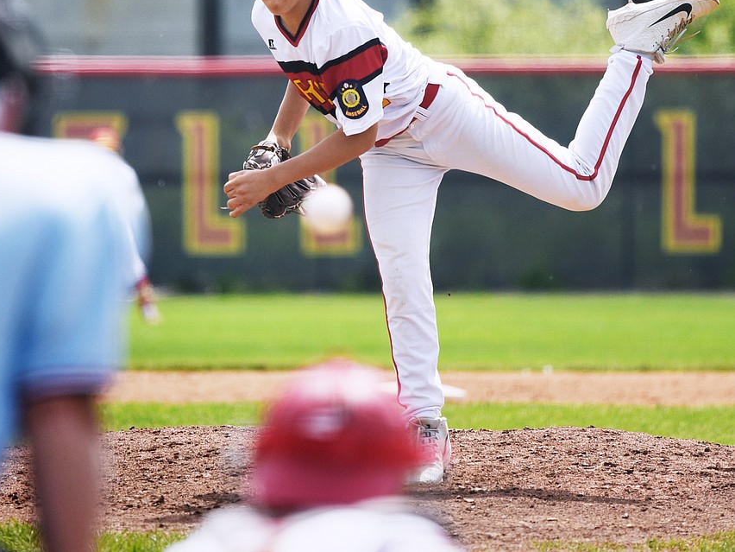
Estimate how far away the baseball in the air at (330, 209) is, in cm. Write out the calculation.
Edge pixels: (300, 209), (353, 209)
Physical span ~ 12.3 cm
Span in pixels = 353 - 300 = 53 px
Focal length ~ 10990 px
Distance = focal length * physical span / span in pixels = 10990 * 12.3 / 53 = 2550.5 cm
